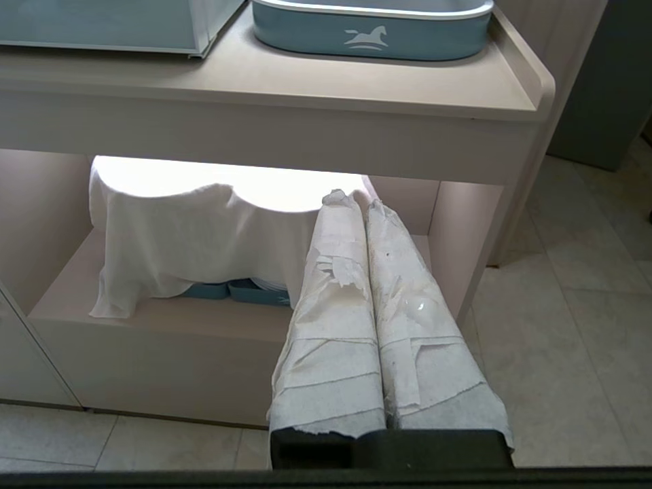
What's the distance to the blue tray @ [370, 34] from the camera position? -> Its depth is about 22.5 inches.
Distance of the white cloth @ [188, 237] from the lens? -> The white cloth @ [188, 237] sits about 31.9 inches away.
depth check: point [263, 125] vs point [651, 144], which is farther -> My answer is point [651, 144].
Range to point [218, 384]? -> 38.6 inches, roughly.
